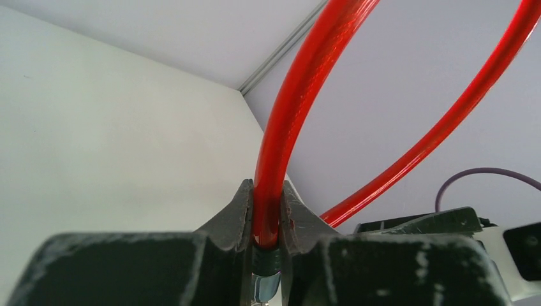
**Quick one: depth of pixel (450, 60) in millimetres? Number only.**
711

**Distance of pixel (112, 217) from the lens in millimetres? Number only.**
407

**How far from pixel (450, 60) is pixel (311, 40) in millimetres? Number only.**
802

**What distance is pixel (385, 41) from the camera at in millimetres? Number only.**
802

